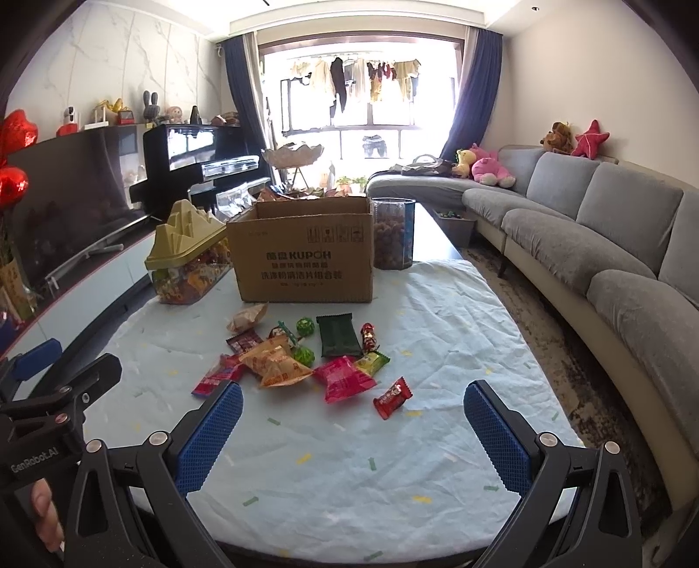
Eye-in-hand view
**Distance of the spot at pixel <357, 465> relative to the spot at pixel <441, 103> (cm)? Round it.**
387 centimetres

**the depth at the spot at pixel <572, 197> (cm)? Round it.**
120 centimetres

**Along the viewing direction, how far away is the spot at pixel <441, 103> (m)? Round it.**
2.70 metres

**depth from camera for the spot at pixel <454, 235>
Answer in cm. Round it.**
172 centimetres

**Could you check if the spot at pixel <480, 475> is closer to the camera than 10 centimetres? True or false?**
false

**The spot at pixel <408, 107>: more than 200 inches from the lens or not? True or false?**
false

